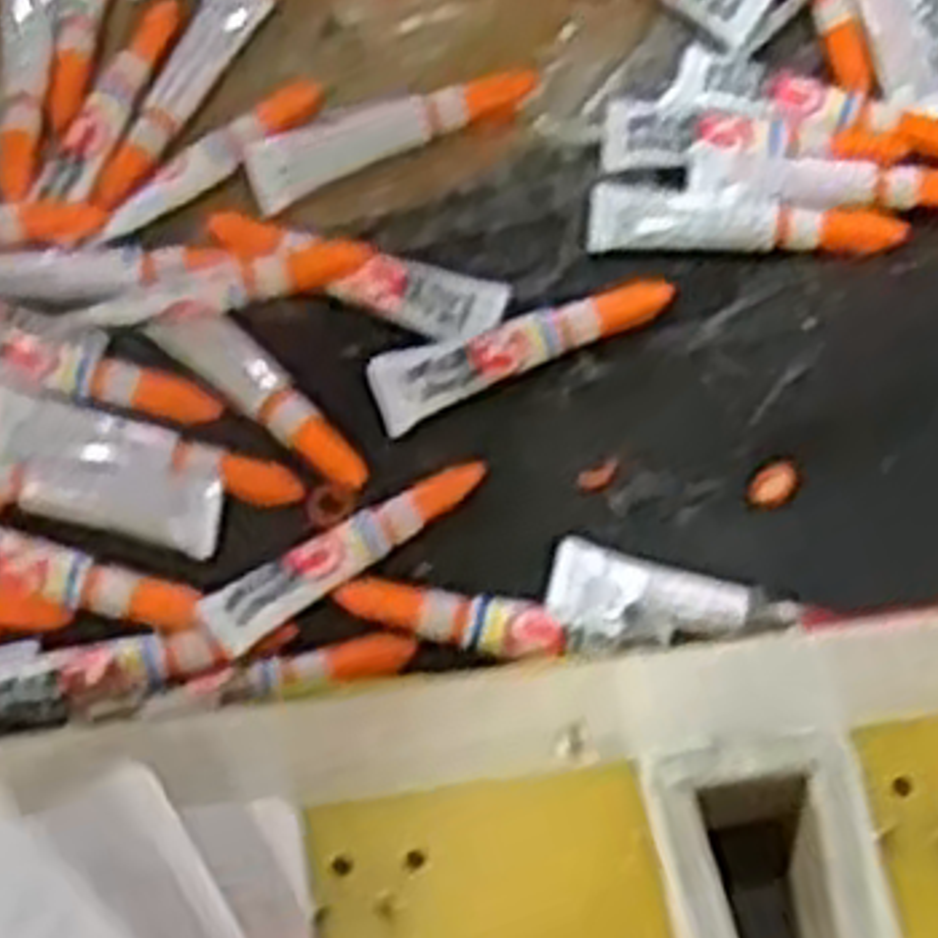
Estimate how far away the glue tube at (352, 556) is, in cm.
48.6
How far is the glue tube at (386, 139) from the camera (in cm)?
53.6
